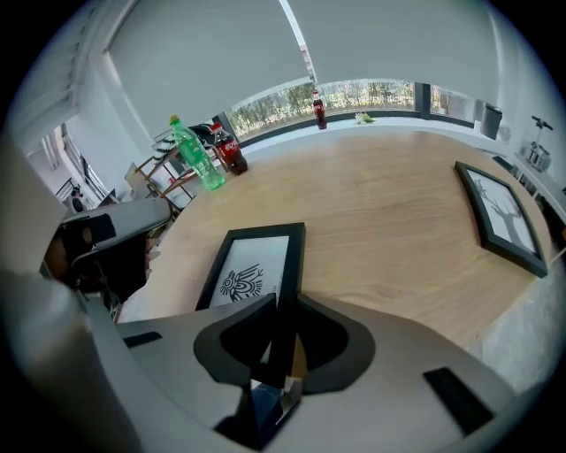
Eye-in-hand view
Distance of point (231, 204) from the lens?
273 mm

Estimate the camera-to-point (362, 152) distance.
257 mm

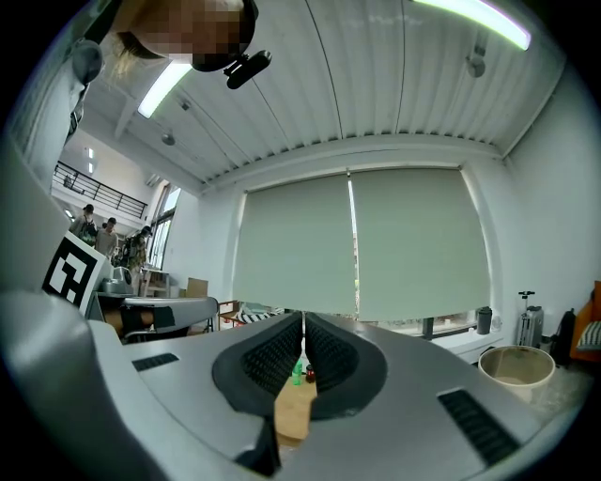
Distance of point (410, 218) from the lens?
1503 mm

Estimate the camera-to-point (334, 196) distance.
1899 mm

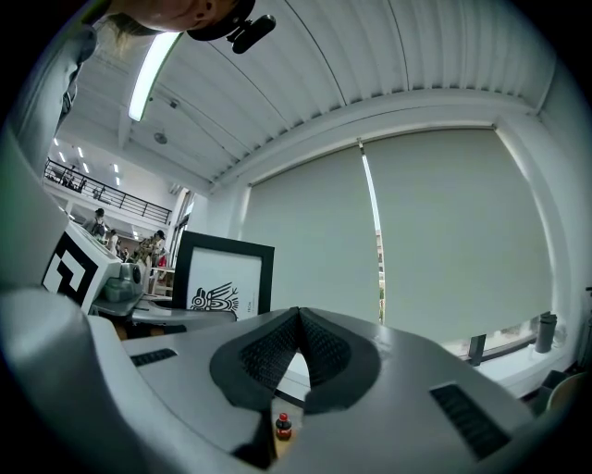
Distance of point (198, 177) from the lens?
2494 mm

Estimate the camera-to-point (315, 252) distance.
1355 mm

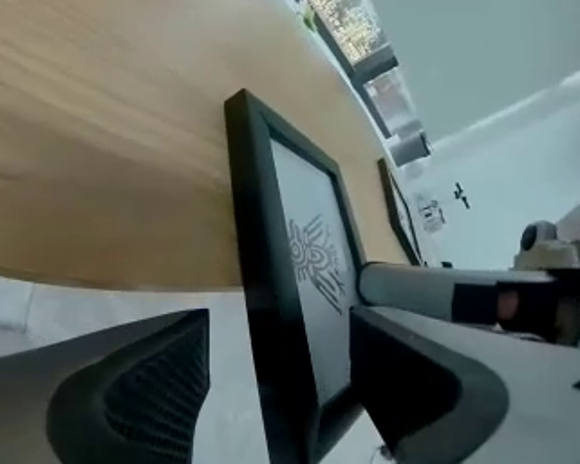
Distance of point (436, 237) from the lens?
2652 mm

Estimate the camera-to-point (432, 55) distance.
1239 mm

